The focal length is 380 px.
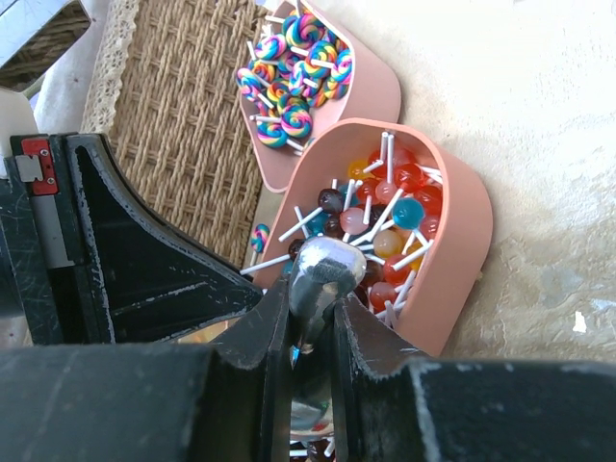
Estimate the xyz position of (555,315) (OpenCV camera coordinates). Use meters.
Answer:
(0.085, 0.028, 0.132)

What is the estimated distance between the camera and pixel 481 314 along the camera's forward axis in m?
0.154

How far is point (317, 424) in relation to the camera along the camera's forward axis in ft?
0.440

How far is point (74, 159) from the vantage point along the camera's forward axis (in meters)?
0.142

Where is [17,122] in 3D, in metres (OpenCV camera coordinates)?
(-0.112, -0.043, 0.140)

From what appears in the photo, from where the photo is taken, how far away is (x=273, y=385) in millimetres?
77

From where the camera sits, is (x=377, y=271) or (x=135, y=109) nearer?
(x=377, y=271)

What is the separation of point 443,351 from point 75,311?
0.156 metres

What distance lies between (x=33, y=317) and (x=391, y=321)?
14.0cm

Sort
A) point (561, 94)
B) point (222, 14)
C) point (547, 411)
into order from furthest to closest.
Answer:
point (222, 14), point (561, 94), point (547, 411)

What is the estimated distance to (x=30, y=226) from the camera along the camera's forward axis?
0.134m

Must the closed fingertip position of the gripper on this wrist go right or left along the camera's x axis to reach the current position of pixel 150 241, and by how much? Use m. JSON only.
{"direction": "left", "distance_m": 0.071}

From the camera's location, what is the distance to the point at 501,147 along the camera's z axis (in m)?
0.164

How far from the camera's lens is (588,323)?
12.3 centimetres

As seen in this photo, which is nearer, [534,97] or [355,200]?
[534,97]

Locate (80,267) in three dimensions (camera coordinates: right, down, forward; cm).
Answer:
(-9.4, 1.2, 14.9)

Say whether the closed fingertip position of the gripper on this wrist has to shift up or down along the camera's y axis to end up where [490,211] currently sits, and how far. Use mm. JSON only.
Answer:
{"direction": "up", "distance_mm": 28}

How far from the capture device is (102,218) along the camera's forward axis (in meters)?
0.153

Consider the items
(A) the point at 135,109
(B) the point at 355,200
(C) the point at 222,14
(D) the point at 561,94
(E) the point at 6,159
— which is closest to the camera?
(E) the point at 6,159

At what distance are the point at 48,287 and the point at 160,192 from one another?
0.185m

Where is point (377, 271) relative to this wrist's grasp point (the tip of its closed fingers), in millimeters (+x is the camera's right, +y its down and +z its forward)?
(31, -1, 32)

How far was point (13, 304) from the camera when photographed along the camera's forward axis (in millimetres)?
149

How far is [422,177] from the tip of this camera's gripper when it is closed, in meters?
0.070

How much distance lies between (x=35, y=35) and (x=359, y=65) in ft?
0.460

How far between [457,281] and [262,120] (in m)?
0.209

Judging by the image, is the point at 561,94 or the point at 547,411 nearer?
the point at 547,411

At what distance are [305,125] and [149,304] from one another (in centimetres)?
18.2
